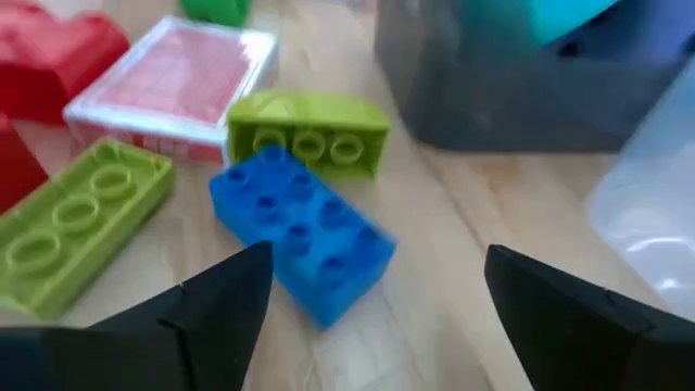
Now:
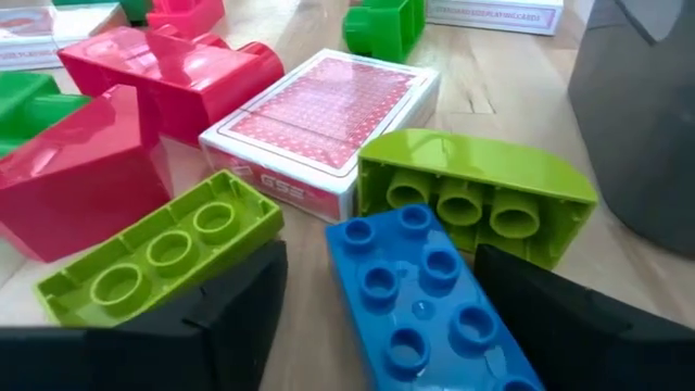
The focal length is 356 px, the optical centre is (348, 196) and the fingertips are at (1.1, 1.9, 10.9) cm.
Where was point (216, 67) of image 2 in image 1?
[60, 43]
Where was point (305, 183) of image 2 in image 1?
[186, 139]
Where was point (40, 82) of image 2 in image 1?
out of view
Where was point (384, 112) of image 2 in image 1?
[239, 75]
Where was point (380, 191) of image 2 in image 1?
[247, 145]
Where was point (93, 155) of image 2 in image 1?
out of view
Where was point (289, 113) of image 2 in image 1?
[152, 80]
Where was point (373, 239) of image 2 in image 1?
[250, 179]
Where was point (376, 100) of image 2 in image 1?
[228, 64]
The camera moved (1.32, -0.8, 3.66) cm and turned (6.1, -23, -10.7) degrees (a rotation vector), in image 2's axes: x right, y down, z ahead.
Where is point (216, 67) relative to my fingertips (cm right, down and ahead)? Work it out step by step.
Same point in image 1: (60, 43)
Lens distortion: small
Without the rotation = (60, 43) rotated by (-6.1, 23, 10.7) degrees = (273, 81)
Disparity in x = 273 - 216 = 57 px
Pixels from centre = 273 - 348 = -75 px
Depth = (focal length × move right - pixels from centre × move ahead) / disparity = (356 × 1.32 - (-75) × 3.66) / 57 = (469.92 - (-274.5)) / 57 = 744.42 / 57 = 13.1 cm
Right of the camera = (x - centre x) × depth / focal length = (216 - 348) × 13.1 / 356 = -4.9 cm
Down from the camera = (y - centre y) × depth / focal length = (67 - 196) × 13.1 / 356 = -4.7 cm
Offset = (right, down, depth) - fingertips = (-4.9, -4.7, 13.1) - (1.1, 1.9, 10.9) = (-6.0, -6.6, 2.2) cm
Is that point where the fingertips would close? no
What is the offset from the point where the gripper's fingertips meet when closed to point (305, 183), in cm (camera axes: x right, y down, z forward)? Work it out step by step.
Same point in image 1: (186, 139)
Lens distortion: small
Without the rotation = (186, 139) rotated by (-6.1, 23, 10.7) degrees = (348, 167)
Disparity in x = 348 - 305 = 43 px
Pixels from centre = 348 - 348 = 0 px
Depth = (focal length × move right - pixels from centre × move ahead) / disparity = (356 × 1.32 - 0 × 3.66) / 43 = (469.92 - 0) / 43 = 469.92 / 43 = 10.9 cm
Right of the camera = (x - centre x) × depth / focal length = (305 - 348) × 10.9 / 356 = -1.3 cm
Down from the camera = (y - centre y) × depth / focal length = (183 - 196) × 10.9 / 356 = -0.4 cm
Offset = (right, down, depth) - fingertips = (-1.3, -0.4, 10.9) - (1.1, 1.9, 10.9) = (-2.4, -2.3, 0.0) cm
Is that point where the fingertips would close? no
